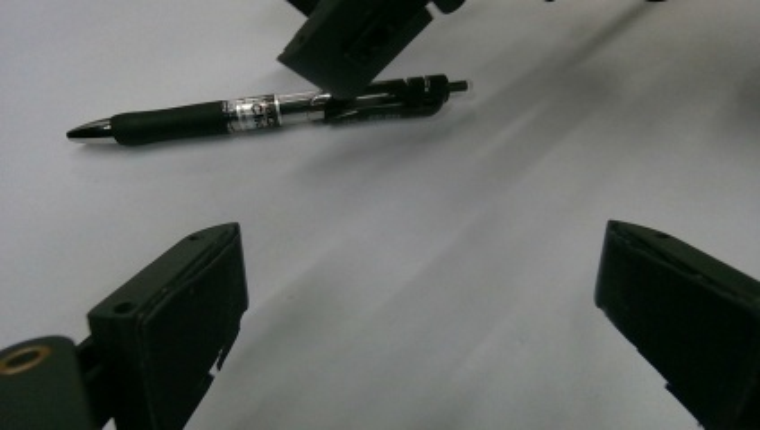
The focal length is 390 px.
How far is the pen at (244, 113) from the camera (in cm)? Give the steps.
True size ≈ 14.6 cm
Edges: (68, 132), (459, 92)
Size in pixels = √((459 − 68)² + (132 − 92)²) = 393 px
Distance from the camera = focal length × true size ÷ size in pixels = 390 × 14.6 ÷ 393 = 14.5 cm
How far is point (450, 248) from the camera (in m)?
0.133
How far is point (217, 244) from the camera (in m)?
0.074
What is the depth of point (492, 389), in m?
0.114
